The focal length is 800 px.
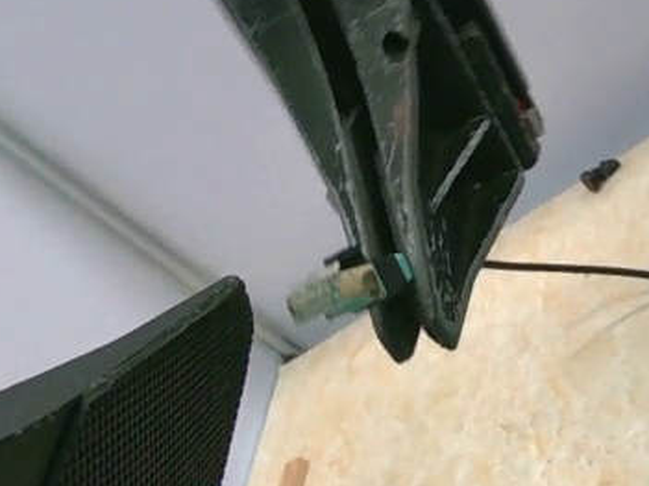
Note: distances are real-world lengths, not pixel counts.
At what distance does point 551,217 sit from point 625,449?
33.3cm

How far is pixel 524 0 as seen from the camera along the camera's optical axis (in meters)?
0.803

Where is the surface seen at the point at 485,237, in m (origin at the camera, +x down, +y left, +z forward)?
(-0.002, -0.047, 0.231)

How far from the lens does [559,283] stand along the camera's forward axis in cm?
76.9

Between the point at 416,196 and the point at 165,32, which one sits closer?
the point at 416,196

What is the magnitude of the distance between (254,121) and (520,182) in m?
0.745

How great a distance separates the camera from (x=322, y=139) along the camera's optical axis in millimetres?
223

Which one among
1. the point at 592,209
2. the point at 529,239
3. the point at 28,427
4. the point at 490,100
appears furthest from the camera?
the point at 529,239

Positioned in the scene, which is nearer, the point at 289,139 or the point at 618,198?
the point at 618,198

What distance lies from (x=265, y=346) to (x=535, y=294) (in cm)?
49.6

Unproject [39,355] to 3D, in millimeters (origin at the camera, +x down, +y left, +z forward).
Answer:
(120, 301, 953)

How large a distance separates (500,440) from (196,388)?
616mm

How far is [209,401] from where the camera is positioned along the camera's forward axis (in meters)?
0.133

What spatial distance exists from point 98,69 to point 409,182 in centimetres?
82.4

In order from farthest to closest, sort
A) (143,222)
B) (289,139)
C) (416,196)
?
(143,222) > (289,139) > (416,196)

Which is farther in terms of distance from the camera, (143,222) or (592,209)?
(143,222)

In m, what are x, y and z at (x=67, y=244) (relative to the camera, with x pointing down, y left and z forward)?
(0.000, 0.303, 1.050)

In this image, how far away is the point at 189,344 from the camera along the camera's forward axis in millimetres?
125

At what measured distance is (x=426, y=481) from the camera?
2.436ft

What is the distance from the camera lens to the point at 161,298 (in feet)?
3.625

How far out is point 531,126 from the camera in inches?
9.86

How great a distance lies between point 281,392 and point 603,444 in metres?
0.558

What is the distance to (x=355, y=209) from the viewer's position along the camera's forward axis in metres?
0.213
